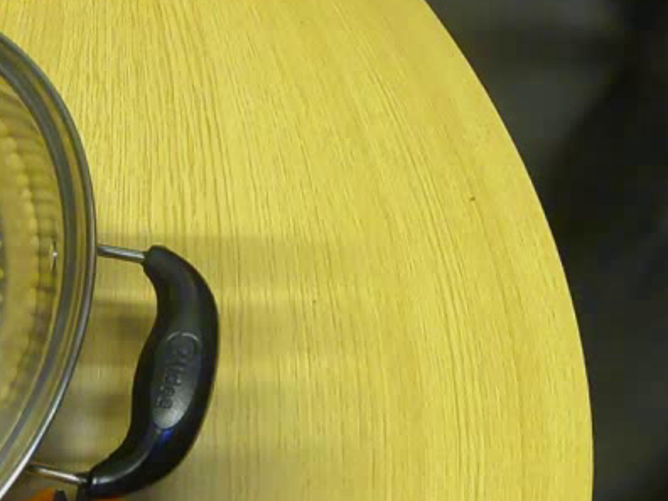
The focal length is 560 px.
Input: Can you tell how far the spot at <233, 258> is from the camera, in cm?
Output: 23.5
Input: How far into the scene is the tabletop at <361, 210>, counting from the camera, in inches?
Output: 11.1
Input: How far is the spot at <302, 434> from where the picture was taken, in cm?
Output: 20.9
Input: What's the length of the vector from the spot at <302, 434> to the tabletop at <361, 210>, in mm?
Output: 130
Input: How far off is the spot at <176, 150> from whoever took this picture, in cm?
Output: 25.2
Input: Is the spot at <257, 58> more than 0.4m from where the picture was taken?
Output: nope
